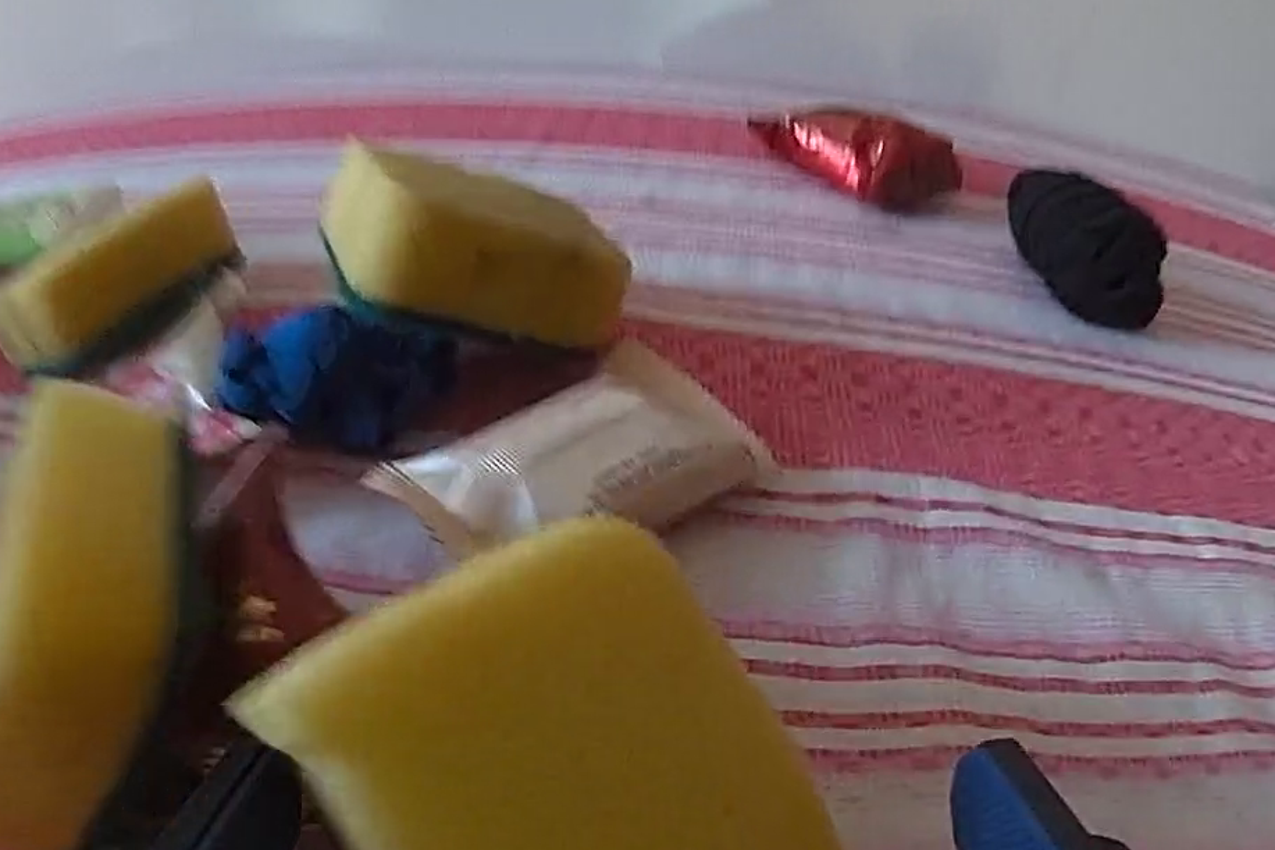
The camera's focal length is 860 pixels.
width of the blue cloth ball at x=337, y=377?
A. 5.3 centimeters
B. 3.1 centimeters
B.
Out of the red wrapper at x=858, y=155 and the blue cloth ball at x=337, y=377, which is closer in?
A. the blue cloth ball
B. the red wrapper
A.
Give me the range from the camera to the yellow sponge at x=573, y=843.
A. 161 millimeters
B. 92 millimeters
B.
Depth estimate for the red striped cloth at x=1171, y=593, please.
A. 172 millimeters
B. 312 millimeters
A.
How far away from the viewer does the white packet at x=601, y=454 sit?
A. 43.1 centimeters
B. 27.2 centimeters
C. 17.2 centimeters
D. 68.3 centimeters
C.
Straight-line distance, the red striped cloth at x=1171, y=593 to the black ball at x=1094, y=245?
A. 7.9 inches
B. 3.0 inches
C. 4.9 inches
C.
